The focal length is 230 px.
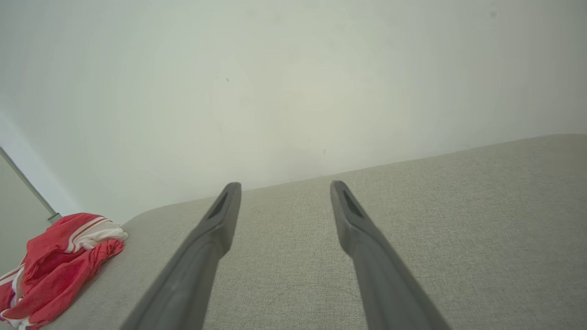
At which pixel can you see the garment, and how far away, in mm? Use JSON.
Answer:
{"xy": [55, 270], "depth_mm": 358}

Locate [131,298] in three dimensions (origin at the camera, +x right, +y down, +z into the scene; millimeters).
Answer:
(-240, 173, 323)

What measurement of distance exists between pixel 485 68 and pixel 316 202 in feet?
1.484

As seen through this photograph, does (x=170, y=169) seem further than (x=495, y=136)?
Yes

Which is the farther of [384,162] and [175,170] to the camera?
[175,170]

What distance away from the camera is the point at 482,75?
454mm

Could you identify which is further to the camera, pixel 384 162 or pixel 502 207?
pixel 384 162

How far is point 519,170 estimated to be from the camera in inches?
11.91

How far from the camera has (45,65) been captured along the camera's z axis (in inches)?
26.35

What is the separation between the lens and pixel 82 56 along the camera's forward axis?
629 mm

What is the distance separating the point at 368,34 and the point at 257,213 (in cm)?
43.4

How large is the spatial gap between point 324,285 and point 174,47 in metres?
0.650

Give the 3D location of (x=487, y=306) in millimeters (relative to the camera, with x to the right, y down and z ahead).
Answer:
(160, 103, 176)

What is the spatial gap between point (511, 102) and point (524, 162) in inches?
9.64

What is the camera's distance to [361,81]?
51.0cm

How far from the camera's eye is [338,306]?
0.217 m

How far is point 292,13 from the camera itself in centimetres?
47.6

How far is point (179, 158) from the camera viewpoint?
2.394 ft
